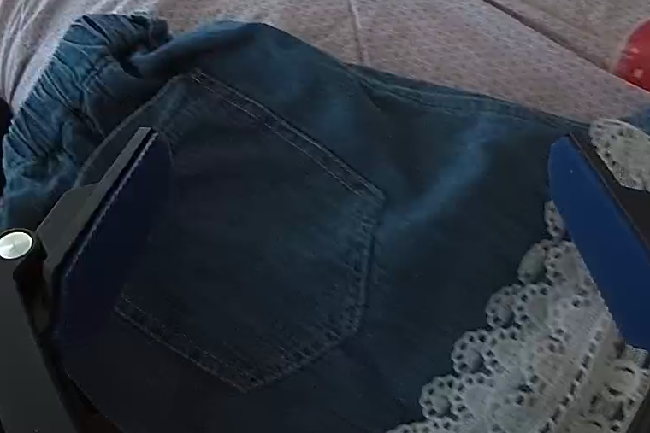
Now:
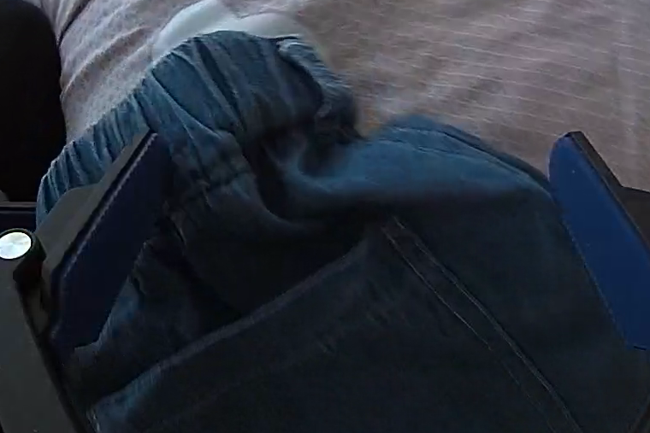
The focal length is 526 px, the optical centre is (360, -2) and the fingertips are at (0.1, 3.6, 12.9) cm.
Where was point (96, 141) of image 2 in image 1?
[29, 106]
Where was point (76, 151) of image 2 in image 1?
[16, 122]
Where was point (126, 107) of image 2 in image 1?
[51, 66]
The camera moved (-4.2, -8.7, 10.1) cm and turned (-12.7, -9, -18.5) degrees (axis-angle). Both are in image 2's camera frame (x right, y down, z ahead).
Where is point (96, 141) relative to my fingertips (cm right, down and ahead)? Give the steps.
In image 1: (29, 106)
Lens distortion: too large to triangulate
Depth by eye ≈ 12.4 cm
Right of the camera ≈ -7.1 cm
Down from the camera ≈ 3.8 cm
Offset = (right, down, depth) − fingertips = (-7.1, 3.8, 12.4) − (0.1, 3.6, 12.9) = (-7.2, 0.2, -0.5) cm
Would the fingertips close on that exact spot? no
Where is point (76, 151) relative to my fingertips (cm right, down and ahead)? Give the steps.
In image 1: (16, 122)
Lens distortion: too large to triangulate
Depth by eye ≈ 12.6 cm
Right of the camera ≈ -7.9 cm
Down from the camera ≈ 4.3 cm
Offset = (right, down, depth) − fingertips = (-7.9, 4.3, 12.6) − (0.1, 3.6, 12.9) = (-8.0, 0.7, -0.3) cm
Would the fingertips close on that exact spot? no
